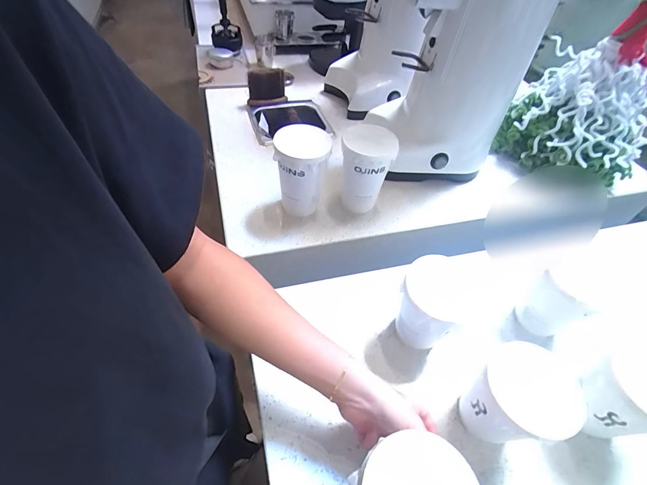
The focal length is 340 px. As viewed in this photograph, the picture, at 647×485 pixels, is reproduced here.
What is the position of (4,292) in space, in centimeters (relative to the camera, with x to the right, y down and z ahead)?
(-13.5, 2.1, 14.2)

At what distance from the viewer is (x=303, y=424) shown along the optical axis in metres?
0.387

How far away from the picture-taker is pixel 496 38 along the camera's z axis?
0.547 metres

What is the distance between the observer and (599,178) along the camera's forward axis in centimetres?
66.8

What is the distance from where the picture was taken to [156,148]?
0.248 meters

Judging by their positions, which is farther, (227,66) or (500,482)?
(227,66)

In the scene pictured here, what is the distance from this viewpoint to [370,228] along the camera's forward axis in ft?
1.908

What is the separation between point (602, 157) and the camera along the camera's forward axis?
2.099ft

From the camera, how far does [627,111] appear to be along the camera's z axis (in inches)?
25.22

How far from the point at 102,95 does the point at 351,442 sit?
0.395 m

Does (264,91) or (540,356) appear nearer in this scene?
(540,356)

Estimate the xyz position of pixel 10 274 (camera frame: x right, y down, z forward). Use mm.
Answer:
(-134, 14, 144)

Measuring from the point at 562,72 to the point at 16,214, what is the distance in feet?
2.889

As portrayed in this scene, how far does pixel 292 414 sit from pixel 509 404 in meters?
0.230

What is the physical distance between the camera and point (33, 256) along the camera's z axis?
0.151m

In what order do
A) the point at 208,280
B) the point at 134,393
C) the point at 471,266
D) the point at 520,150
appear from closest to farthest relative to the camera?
the point at 134,393 → the point at 208,280 → the point at 471,266 → the point at 520,150

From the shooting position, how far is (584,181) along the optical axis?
2.205 ft

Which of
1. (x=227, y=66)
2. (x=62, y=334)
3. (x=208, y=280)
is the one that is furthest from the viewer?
(x=227, y=66)

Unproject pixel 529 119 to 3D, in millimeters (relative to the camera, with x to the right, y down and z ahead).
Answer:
(421, -252, 686)

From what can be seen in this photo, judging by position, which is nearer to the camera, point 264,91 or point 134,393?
point 134,393

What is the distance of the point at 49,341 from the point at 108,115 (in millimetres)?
133

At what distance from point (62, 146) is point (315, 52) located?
3.467 feet

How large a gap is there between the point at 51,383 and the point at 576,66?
89.6 centimetres
